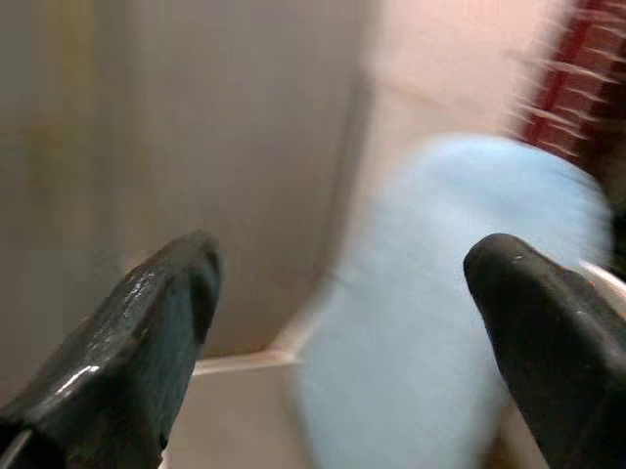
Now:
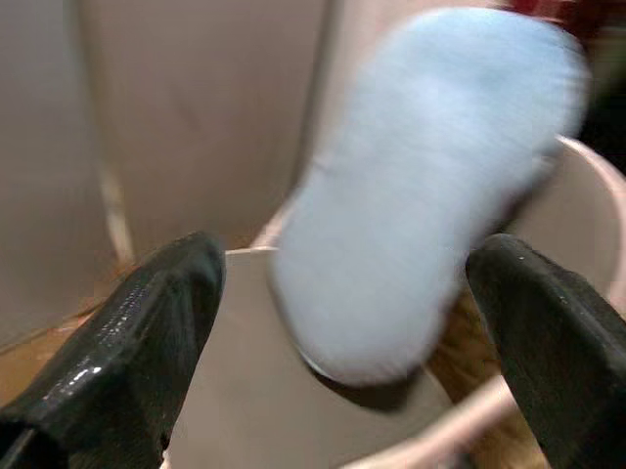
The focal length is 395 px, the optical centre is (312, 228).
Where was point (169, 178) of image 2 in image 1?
hidden
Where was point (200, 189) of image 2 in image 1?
hidden
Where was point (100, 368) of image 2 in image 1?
on the gripper
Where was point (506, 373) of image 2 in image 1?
on the gripper
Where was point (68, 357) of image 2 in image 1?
on the gripper
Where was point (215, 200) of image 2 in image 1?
hidden
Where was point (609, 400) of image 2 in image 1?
on the gripper
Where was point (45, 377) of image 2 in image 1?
on the gripper
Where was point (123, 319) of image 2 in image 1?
on the gripper
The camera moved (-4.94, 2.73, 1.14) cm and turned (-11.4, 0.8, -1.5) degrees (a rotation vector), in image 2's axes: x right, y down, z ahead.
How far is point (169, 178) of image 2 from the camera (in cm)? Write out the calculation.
In image 1: hidden, so can't triangulate
Estimated depth ≈ 72.7 cm
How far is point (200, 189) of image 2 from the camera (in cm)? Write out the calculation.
In image 1: hidden, so can't triangulate
Estimated depth ≈ 76.6 cm
